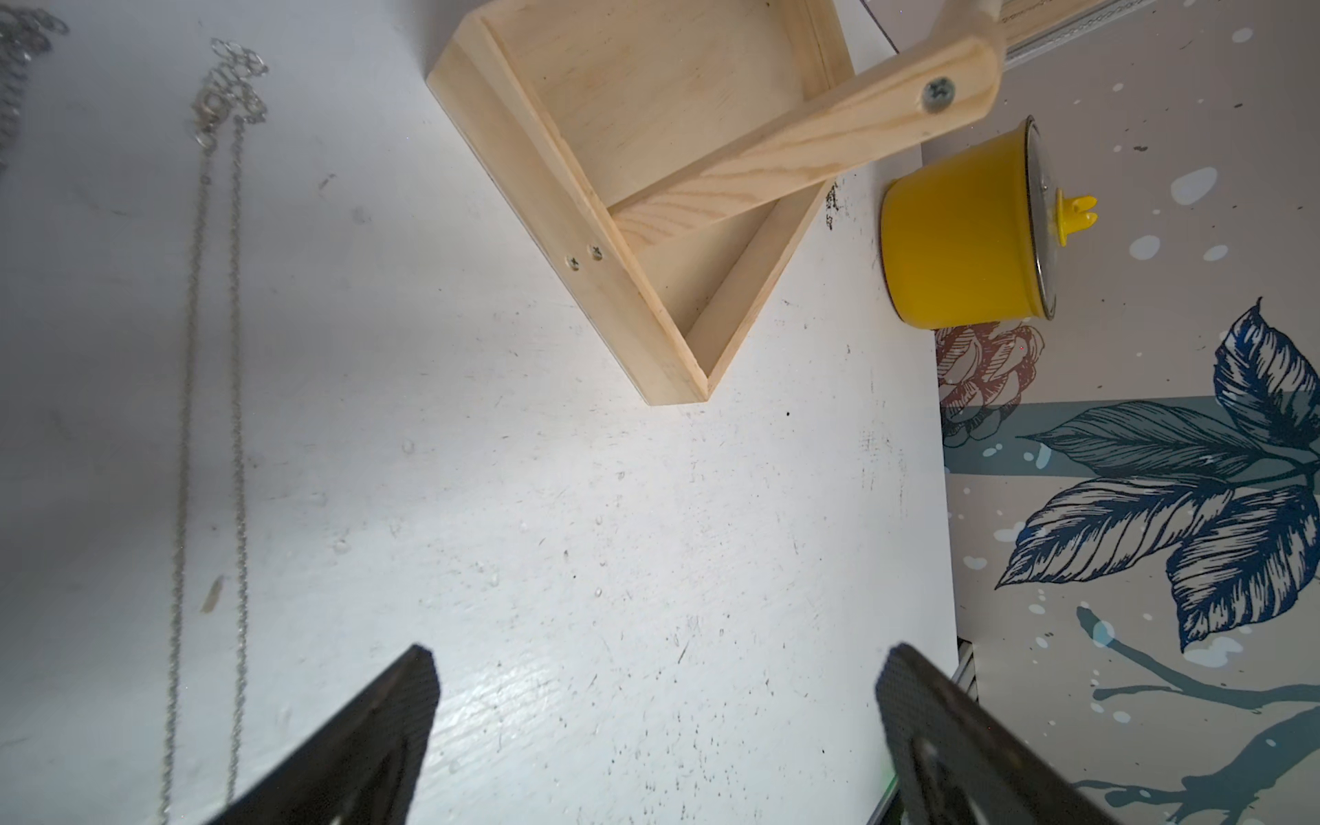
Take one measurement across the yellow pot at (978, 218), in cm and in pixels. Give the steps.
Actual size ≈ 15.5 cm
Edge pixels: (949, 157), (1025, 317)
Size in pixels = √((1025 - 949)² + (317 - 157)²) = 177 px
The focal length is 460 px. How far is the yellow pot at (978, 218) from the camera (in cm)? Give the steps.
Distance = focal length · actual size / size in pixels = 460 · 15.5 / 177 = 40.3 cm
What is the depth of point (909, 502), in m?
0.49
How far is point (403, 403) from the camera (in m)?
0.15
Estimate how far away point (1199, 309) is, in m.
0.47
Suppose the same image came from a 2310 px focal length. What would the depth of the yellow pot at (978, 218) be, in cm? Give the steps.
Distance = focal length · actual size / size in pixels = 2310 · 15.5 / 177 = 202.3 cm
